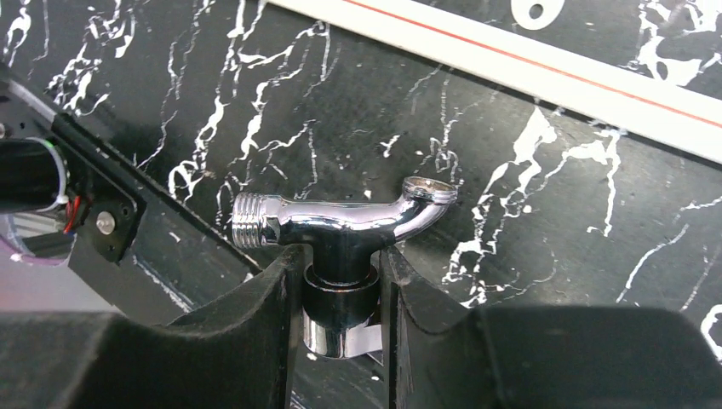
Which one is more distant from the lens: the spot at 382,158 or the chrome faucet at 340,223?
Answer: The spot at 382,158.
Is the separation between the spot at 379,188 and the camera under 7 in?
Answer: No.
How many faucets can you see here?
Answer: There is one faucet.
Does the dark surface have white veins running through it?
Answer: Yes, white marble-like veins run across the dark surface.
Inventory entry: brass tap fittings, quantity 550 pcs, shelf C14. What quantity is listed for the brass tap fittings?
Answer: 550 pcs
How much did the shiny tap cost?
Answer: The photo can't tell us what the tap cost.
